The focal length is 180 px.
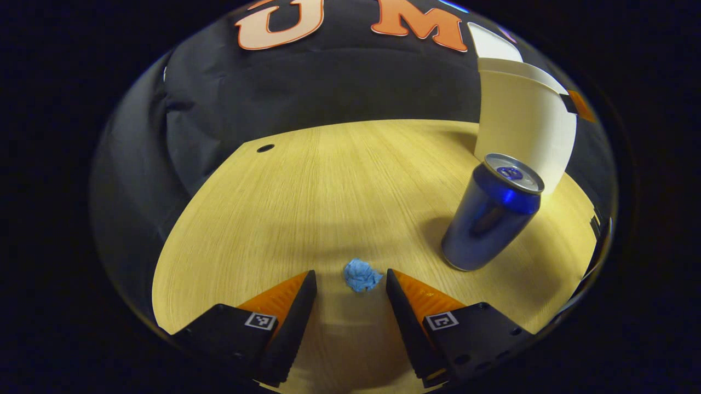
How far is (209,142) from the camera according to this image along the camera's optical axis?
38.8 cm

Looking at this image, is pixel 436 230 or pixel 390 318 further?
pixel 436 230

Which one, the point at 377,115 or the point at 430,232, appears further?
the point at 377,115

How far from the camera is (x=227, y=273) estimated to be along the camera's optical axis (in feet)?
0.457

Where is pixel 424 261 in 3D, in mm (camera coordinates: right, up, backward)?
(66, -60, -138)

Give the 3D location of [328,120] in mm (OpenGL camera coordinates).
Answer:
(-61, 268, -458)

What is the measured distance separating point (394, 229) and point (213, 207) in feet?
0.923

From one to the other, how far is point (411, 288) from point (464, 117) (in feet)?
2.284

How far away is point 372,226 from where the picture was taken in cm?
17.7

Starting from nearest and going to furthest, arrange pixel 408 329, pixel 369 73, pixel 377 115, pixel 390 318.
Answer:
pixel 408 329
pixel 390 318
pixel 369 73
pixel 377 115

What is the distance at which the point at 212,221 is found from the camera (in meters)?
0.205

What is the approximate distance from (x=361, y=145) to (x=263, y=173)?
0.652 ft

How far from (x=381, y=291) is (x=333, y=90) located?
0.502 meters

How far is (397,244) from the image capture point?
15.6cm

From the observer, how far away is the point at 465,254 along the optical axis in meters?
0.110

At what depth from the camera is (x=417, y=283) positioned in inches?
3.93

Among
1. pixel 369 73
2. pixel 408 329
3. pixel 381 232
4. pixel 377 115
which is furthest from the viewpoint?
pixel 377 115

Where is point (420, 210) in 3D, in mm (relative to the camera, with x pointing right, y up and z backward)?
(80, -12, -186)

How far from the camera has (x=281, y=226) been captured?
189 millimetres

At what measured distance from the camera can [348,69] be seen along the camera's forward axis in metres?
0.335

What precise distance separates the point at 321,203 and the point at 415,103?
478mm

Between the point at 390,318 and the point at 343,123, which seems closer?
the point at 390,318

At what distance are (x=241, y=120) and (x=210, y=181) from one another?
234 millimetres
